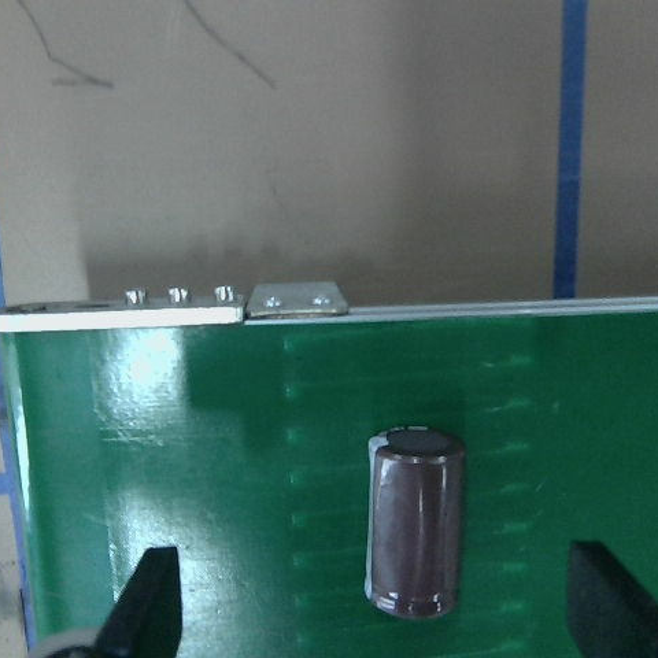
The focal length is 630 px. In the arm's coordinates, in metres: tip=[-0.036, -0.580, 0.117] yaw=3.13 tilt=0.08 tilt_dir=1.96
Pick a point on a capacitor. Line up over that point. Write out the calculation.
Capacitor: at (417, 462)
Spot straight below the gripper: (351, 477)
Gap right in the image ~ 0.020 m
Gap up in the image ~ 0.010 m
Image right, in the arm's axes = (cos(yaw), sin(yaw)) = (cos(3.13), sin(3.13)) = (-1.000, 0.012)
Image up, in the arm's axes = (-sin(yaw), cos(yaw)) = (-0.012, -1.000)
Move = gap right * image right + gap up * image up = 0.020 * (-1.000, 0.012) + 0.010 * (-0.012, -1.000) = (-0.020, -0.010) m
New position = tip + move = (-0.036, -0.580) + (-0.020, -0.010) = (-0.056, -0.590) m
Length of the move = sqrt((-0.020)**2 + (-0.010)**2) = 0.022 m
Lined up before the move (within 0.02 m)? 0.022 >= 0.02, so no
